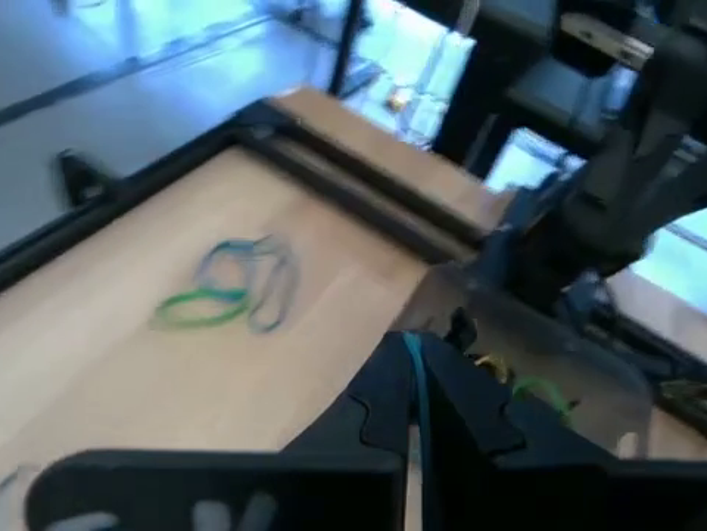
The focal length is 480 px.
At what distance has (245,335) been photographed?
395 mm

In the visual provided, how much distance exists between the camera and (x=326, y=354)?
402 millimetres

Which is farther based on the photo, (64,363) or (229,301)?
(229,301)

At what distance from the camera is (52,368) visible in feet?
1.118

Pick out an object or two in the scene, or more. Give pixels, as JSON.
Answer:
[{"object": "thin greenish rubber band", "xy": [417, 376]}]

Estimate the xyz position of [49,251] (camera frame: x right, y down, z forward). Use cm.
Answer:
(-25.2, -1.2, 39.1)

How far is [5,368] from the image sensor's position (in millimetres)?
333

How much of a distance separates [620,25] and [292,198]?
0.345 metres

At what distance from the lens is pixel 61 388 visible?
13.13 inches

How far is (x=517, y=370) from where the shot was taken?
412mm

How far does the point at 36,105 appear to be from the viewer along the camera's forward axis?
1.769 metres

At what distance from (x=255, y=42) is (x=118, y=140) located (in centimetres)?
102.3

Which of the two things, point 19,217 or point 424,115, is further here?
point 424,115

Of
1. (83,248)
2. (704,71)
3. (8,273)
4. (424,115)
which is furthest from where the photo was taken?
(424,115)

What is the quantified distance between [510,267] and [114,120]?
180.9 cm

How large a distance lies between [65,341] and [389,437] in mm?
371

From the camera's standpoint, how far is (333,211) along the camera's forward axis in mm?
511

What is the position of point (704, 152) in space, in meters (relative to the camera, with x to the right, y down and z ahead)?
(0.148, -0.048, 0.200)
